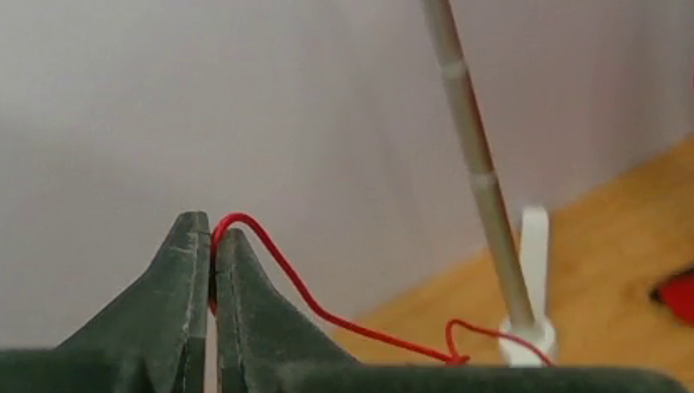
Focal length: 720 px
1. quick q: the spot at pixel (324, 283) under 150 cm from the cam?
yes
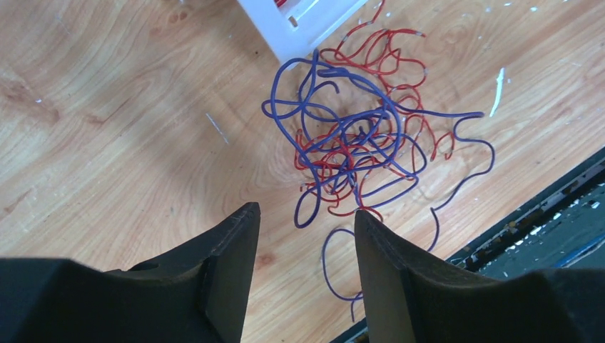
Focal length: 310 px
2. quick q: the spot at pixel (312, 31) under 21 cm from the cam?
yes
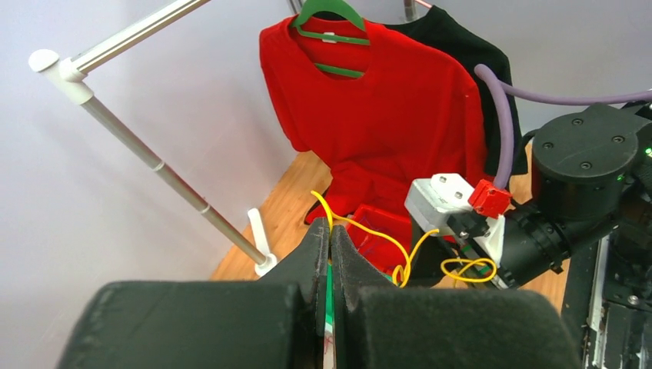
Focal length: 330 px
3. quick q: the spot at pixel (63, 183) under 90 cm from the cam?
yes
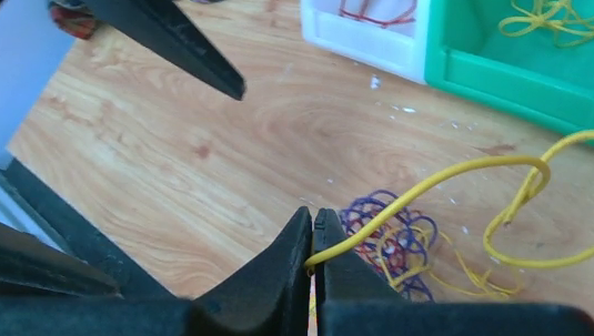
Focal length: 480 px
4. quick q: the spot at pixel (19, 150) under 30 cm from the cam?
no
